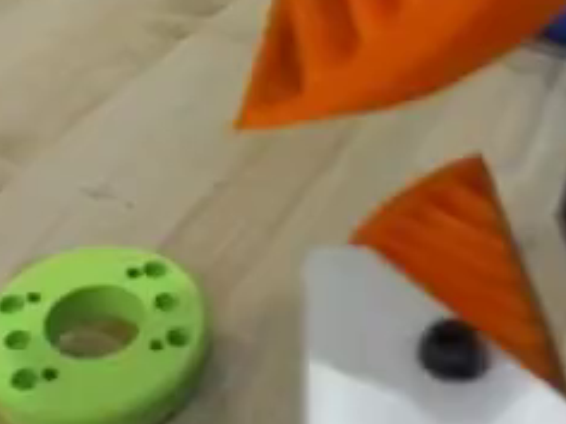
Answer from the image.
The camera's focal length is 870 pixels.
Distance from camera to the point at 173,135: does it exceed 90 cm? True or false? False
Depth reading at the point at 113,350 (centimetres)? 36.5 cm
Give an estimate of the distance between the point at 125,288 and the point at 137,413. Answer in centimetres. 5.8 cm
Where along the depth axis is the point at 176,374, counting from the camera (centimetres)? 33.7 cm
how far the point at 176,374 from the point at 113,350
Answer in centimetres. 4.0 cm
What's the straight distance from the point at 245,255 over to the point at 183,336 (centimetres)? 7.0 cm
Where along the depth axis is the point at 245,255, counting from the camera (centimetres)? 41.3 cm
